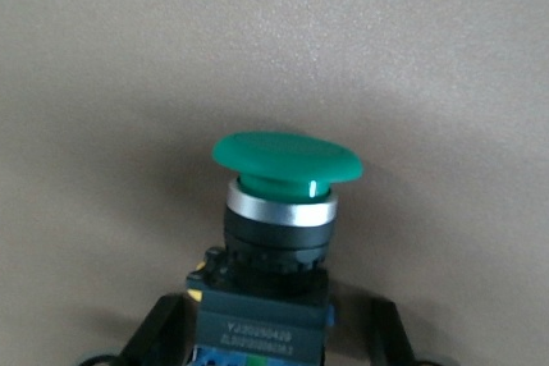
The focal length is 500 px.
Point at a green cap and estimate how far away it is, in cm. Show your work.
Pixel: (280, 167)
Endpoints: (216, 159), (358, 175)
Size in the image = √((358 - 216)² + (175 - 159)²) = 143 px
Real size ≈ 3.6 cm
Depth = focal length · real size / size in the image = 500 · 3.6 / 143 = 12.6 cm
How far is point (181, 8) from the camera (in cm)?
14.4
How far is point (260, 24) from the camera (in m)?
0.144
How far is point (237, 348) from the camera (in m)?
0.124
